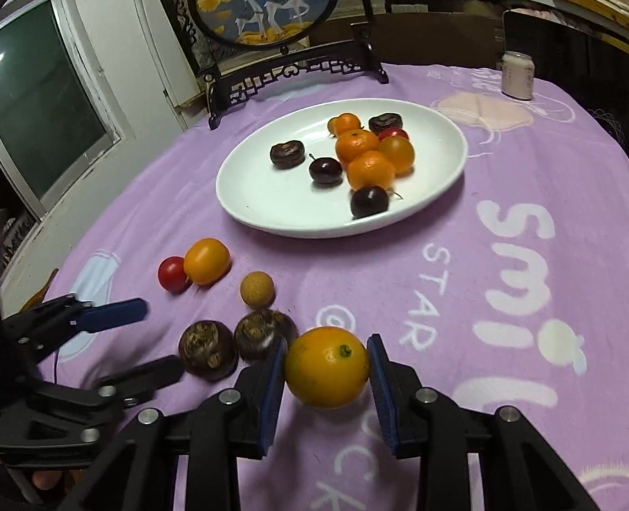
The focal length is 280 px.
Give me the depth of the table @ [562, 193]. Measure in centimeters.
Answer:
19.1
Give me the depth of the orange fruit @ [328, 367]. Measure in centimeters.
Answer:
9.7
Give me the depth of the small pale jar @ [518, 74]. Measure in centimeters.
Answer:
32.1
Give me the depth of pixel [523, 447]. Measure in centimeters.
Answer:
4.4
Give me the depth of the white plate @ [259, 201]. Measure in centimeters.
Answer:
27.7
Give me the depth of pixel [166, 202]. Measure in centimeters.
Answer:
35.3
